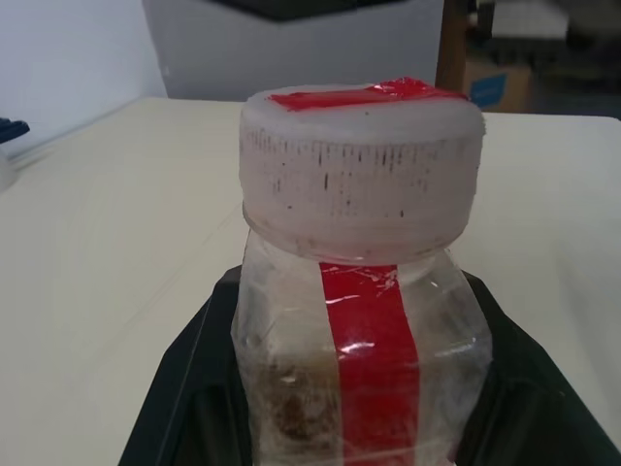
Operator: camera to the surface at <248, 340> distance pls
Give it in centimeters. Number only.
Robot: 6.1
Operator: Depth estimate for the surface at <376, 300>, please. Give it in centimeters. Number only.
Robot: 6.0
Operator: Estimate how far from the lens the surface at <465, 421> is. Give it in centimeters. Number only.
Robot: 6.3
